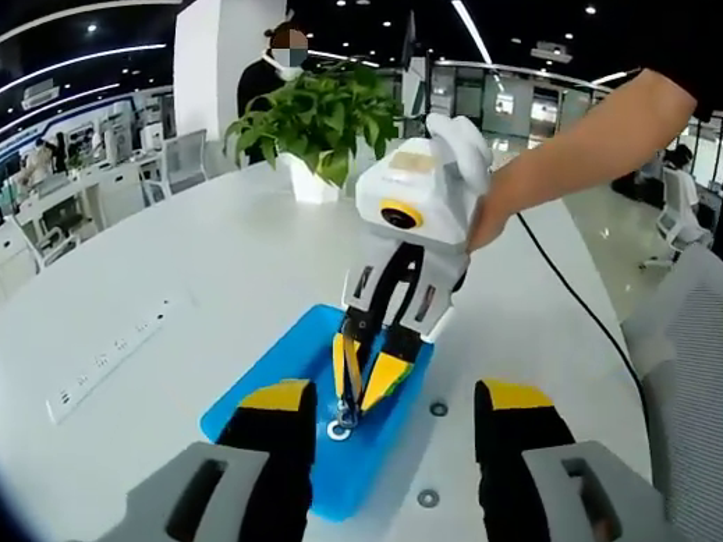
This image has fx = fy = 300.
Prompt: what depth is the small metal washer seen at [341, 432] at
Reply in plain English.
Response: The depth is 0.217 m.

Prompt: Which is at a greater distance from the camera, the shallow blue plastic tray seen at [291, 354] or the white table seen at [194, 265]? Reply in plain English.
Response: I'd go with the white table.

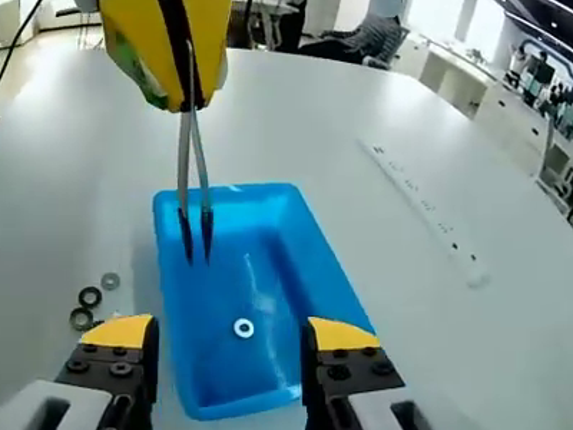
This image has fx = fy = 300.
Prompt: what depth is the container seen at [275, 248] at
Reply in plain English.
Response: The depth is 0.273 m.

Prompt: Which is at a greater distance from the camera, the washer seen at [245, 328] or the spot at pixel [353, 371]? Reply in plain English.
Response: I'd go with the washer seen at [245, 328].

